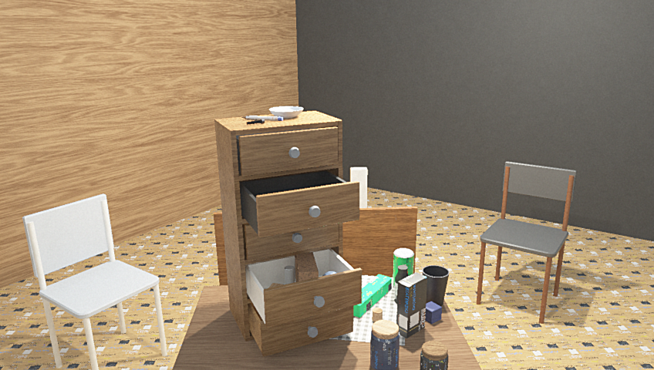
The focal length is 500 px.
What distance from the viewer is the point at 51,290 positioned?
2.484 m

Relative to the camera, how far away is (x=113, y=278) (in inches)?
102.06

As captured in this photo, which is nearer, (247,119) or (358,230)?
(247,119)

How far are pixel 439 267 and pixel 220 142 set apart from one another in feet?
2.542

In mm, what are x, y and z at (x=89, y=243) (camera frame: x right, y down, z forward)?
(-1271, 311, 2659)

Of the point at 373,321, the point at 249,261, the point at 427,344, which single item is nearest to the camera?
the point at 427,344

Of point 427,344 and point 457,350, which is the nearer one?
point 427,344

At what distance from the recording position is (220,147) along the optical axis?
1338 millimetres

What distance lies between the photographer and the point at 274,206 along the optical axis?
1.156 metres

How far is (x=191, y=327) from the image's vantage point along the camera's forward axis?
145.2 cm

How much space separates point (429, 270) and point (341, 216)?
0.480m

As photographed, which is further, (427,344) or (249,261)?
(249,261)

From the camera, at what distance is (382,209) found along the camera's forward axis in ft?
6.485

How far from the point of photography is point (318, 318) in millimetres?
1332

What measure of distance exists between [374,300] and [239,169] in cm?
61.6

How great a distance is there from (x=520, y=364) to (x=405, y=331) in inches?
60.80

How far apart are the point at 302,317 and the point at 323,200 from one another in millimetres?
302

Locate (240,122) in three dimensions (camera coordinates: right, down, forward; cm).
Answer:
(-22.8, -16.3, 130.9)

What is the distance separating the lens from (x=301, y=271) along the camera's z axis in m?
1.294

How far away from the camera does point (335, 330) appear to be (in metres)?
1.365

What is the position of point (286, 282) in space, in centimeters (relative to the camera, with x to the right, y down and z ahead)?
(-11.1, 26.6, 135.9)

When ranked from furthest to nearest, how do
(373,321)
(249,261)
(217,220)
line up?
(217,220)
(373,321)
(249,261)

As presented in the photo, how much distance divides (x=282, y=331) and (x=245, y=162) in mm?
452
